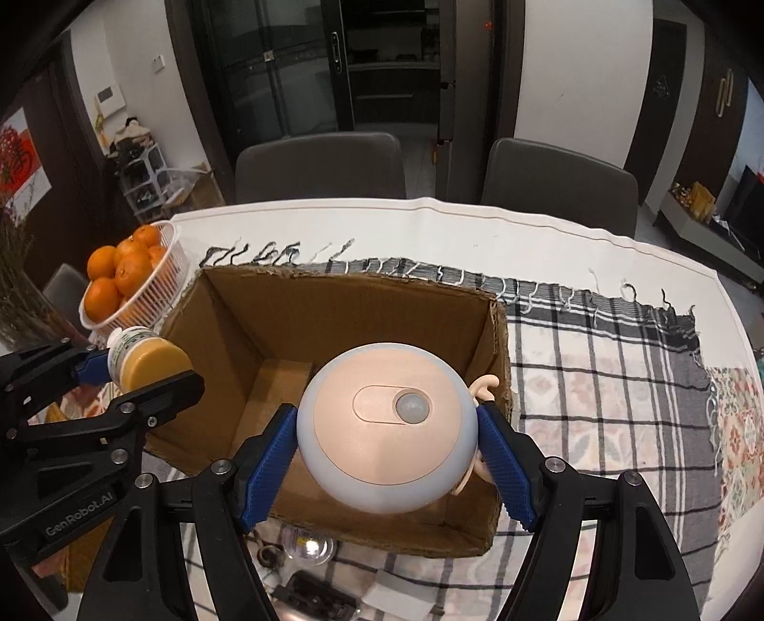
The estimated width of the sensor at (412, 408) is 0.5 in.
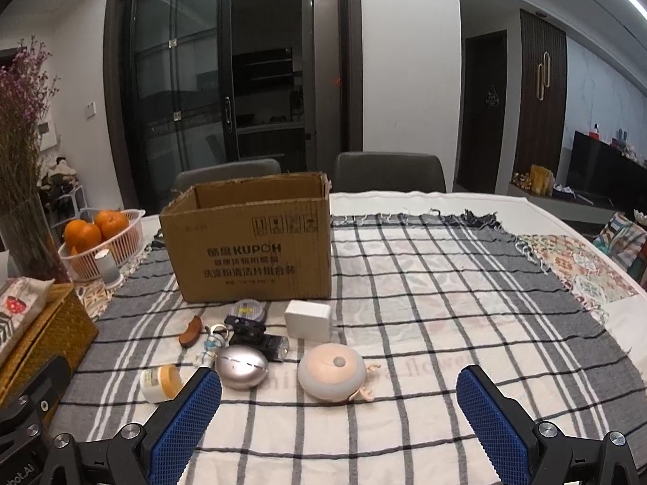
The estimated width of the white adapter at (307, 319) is 2.3 in.
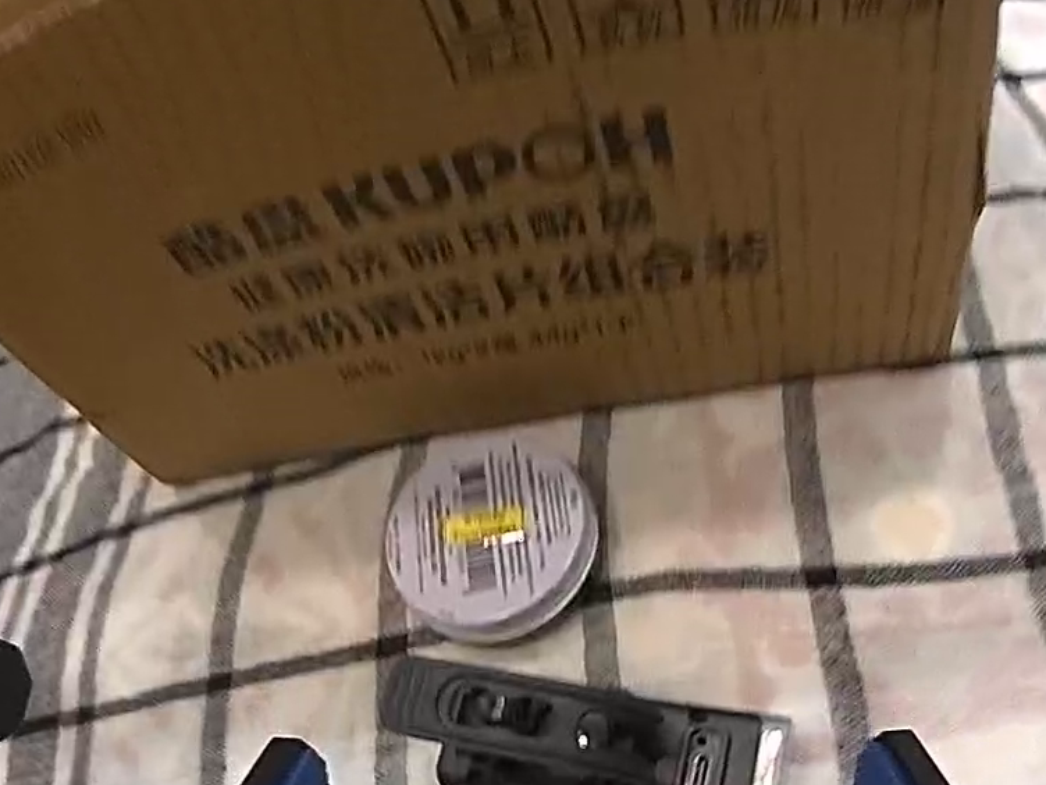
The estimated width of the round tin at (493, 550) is 2.0 in.
